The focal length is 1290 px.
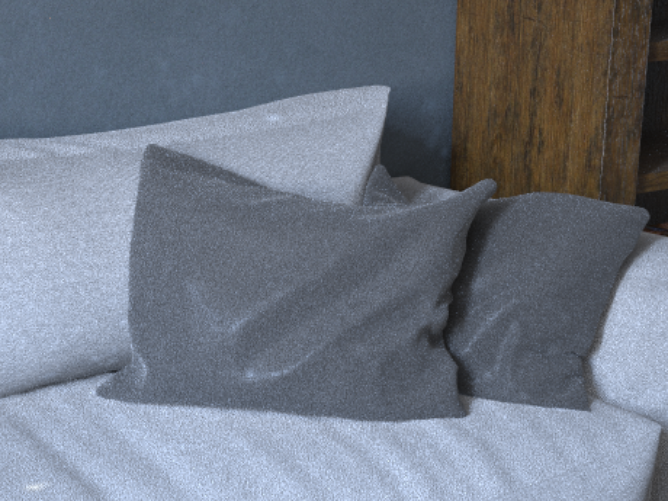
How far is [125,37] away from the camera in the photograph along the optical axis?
7.25 feet

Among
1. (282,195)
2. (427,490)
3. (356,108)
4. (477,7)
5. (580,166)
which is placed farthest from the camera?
(477,7)

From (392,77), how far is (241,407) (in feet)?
3.27

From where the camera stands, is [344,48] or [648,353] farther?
[344,48]

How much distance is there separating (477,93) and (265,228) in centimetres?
91

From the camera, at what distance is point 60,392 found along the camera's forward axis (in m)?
1.84

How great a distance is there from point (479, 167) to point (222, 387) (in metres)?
1.01

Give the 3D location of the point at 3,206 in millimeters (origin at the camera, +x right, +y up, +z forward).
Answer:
(-453, 61, 1751)

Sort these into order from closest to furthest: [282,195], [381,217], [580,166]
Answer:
[381,217], [282,195], [580,166]

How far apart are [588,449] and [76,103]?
1029 mm

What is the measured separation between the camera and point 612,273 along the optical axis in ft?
6.17

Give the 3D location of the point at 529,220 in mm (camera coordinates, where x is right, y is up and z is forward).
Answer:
(278, 41, 1901)

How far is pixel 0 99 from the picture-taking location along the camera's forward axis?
210cm

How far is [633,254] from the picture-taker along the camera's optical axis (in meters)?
1.96

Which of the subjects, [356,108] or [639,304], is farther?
[356,108]

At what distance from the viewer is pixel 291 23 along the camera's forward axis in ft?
7.84

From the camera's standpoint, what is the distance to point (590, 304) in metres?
1.86

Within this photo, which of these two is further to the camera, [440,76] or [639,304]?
[440,76]

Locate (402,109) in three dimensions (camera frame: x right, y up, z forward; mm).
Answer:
(131, 270, 2573)

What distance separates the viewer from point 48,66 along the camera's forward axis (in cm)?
214

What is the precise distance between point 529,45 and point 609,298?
2.20 ft

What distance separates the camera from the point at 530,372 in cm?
182

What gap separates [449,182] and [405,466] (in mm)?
1122
